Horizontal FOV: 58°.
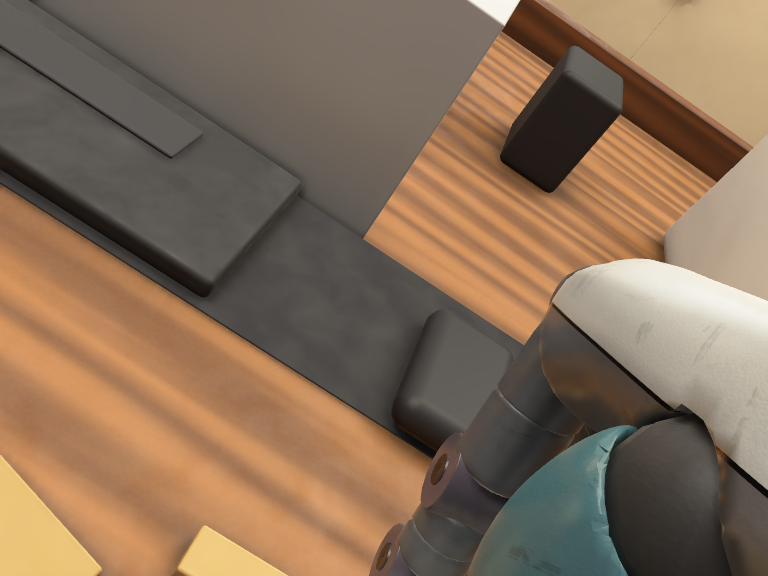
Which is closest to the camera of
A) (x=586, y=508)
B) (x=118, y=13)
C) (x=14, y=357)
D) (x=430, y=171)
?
(x=586, y=508)

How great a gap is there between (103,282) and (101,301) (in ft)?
0.058

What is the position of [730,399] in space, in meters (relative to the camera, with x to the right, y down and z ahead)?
(0.044, 0.014, 0.088)

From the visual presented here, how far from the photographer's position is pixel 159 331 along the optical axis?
481mm

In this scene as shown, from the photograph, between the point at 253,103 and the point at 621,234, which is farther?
the point at 621,234

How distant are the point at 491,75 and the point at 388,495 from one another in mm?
837

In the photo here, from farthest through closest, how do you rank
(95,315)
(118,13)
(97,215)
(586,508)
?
(118,13), (97,215), (95,315), (586,508)

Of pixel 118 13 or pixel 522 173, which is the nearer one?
pixel 118 13

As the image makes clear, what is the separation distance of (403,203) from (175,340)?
13.27 inches

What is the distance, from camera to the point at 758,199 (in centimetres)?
82.1

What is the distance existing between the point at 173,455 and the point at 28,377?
9.8 cm

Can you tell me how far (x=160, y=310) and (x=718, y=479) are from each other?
456mm

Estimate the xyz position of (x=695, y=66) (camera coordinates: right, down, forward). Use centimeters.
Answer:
(124.1, -88.2, 273.7)

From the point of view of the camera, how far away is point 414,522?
0.179 meters

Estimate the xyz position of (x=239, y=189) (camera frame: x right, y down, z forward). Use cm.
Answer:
(-12.4, -8.5, 59.0)

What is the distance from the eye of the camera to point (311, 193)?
65.2 centimetres

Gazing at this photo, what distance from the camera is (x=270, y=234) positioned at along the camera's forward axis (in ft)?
1.972

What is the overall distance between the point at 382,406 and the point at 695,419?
1.459ft

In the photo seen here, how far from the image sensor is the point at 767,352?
8.9 cm

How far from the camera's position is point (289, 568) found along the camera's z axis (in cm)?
41.5

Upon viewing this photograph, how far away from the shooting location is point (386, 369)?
56.2 centimetres

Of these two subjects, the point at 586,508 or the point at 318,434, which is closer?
the point at 586,508

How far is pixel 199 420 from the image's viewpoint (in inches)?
17.74
